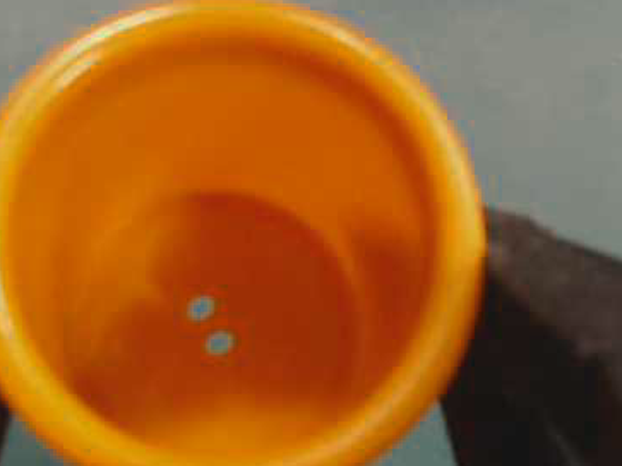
sensor-to-pixel [396, 254] distance: 134 mm.
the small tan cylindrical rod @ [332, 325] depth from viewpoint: Not found.
